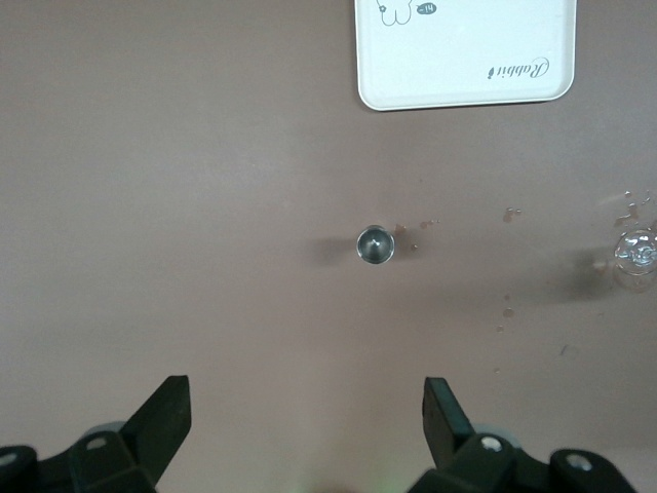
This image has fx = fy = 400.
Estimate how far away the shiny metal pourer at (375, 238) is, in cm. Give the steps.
Actual span ≈ 5.8 cm
Edge pixels: (375, 225), (375, 263)
Span in pixels = 263 − 225 = 38 px
Depth = focal length × actual span ÷ span in pixels = 400 × 5.8 ÷ 38 = 61.1 cm
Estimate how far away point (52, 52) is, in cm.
60.3
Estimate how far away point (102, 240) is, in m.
0.642
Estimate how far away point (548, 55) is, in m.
0.570
